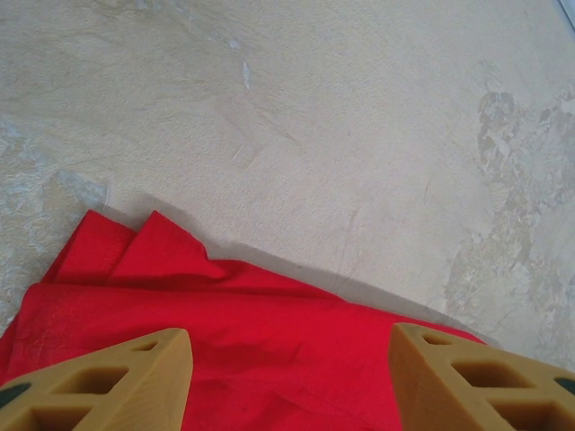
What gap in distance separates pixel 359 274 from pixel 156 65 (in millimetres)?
177

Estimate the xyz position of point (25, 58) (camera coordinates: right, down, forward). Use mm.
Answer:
(-105, -63, 141)

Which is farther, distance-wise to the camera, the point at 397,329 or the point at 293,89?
the point at 293,89

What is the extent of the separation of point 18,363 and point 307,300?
13.6cm

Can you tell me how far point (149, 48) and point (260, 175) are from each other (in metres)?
0.08

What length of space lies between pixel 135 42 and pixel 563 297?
1.658 ft

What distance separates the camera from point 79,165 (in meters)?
0.15

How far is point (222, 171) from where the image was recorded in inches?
7.37

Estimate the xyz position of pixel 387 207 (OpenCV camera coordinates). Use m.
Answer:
(0.074, -0.004, 0.251)

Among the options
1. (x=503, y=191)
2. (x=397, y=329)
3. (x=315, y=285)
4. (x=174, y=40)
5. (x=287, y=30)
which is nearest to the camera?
(x=397, y=329)

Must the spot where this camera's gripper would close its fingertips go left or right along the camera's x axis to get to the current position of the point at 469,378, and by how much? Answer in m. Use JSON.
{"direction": "right", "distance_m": 0.038}

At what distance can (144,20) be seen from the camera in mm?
162

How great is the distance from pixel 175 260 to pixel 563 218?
43.5cm

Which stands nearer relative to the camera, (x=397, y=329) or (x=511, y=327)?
(x=397, y=329)

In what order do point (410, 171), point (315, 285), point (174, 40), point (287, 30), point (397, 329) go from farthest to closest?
point (410, 171) → point (315, 285) → point (287, 30) → point (174, 40) → point (397, 329)

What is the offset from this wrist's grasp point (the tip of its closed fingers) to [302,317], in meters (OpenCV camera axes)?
(0.010, 0.025, 0.107)

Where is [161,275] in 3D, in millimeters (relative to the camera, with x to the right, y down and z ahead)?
(-56, 29, 161)

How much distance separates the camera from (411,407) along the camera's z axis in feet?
0.26

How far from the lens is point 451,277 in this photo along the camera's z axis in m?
0.30

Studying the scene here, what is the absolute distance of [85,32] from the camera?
0.15 meters

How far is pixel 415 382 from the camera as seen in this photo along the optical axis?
0.08 meters

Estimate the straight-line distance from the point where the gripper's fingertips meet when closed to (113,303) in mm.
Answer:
92

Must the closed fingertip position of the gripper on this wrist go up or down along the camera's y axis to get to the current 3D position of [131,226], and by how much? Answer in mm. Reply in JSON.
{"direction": "up", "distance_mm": 28}

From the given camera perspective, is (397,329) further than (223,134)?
No

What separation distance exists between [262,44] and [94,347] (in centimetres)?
17.2

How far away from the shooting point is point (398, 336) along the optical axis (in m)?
0.09

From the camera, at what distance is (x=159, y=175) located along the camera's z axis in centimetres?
17.1
